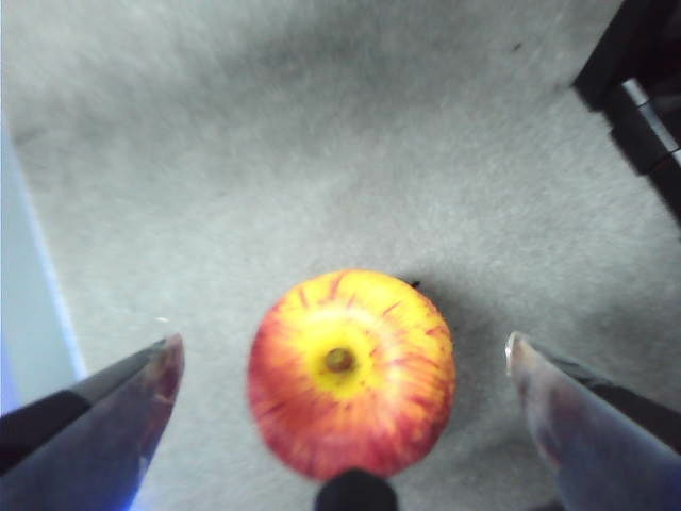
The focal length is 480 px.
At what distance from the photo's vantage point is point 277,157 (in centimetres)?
22.9

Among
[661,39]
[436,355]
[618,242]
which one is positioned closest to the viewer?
[436,355]

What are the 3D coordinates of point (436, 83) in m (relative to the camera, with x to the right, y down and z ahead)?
(0.042, -0.081, 0.228)

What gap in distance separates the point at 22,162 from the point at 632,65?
285mm

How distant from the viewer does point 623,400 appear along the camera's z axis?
0.096 metres

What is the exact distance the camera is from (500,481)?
0.184 m

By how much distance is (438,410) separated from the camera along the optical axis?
0.456ft

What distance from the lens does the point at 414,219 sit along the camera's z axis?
0.214 metres

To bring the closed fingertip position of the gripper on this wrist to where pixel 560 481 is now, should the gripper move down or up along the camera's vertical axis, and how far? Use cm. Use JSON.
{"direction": "down", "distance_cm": 2.6}

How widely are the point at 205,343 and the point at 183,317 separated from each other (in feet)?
0.053

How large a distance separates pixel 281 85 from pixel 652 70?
0.160 meters

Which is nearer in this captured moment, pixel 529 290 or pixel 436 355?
pixel 436 355

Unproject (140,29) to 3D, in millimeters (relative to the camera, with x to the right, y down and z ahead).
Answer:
(-110, -119, 255)

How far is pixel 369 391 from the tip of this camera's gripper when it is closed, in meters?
0.015

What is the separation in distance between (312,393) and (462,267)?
0.316 feet

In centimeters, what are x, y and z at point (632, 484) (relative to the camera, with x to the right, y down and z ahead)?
(5.1, 4.2, 8.7)

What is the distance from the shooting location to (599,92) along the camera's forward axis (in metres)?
0.208

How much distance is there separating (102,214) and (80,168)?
0.029 meters

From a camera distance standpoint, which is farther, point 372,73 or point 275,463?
point 372,73

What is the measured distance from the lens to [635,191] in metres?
0.206

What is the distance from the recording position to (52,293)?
22.8 centimetres

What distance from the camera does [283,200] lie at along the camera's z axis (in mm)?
224

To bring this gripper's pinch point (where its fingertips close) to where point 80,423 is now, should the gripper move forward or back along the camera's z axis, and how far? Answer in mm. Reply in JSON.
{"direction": "back", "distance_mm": 47}

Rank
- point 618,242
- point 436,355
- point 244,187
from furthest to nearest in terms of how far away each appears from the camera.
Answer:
point 244,187
point 618,242
point 436,355

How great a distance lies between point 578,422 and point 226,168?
184 mm

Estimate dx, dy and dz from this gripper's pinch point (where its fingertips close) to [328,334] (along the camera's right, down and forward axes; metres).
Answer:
(-0.006, -0.002, 0.010)
